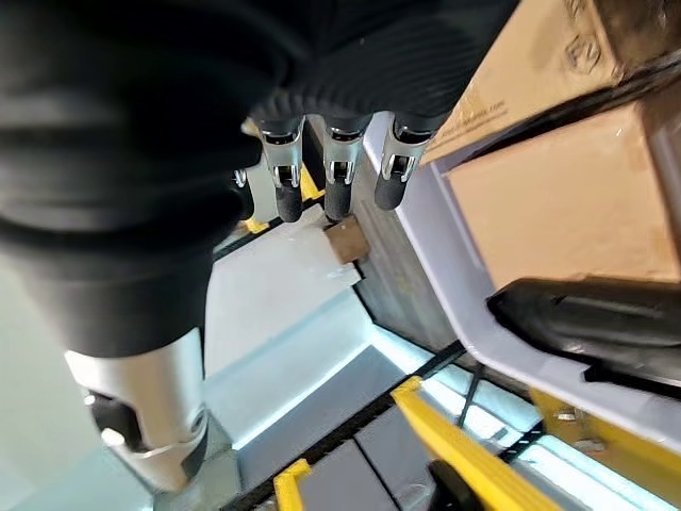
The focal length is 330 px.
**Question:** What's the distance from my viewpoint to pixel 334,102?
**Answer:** About 7.6 cm

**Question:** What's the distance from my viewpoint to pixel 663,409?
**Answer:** About 34.9 cm

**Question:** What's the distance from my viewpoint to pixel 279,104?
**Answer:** About 7.4 cm

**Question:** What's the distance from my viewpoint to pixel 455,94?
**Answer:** About 8.5 cm

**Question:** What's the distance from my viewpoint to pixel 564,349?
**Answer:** About 44.1 cm

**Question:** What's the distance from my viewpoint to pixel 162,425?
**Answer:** About 7.3 cm

